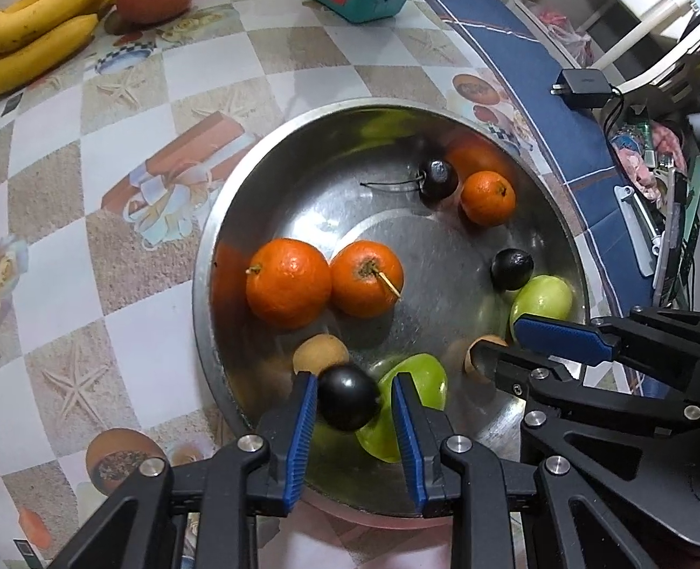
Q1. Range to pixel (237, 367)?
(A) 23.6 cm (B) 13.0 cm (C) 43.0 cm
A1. (B) 13.0 cm

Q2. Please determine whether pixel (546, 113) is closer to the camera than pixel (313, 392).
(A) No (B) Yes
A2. (A) No

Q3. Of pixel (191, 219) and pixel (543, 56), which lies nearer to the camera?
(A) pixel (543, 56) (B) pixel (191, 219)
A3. (B) pixel (191, 219)

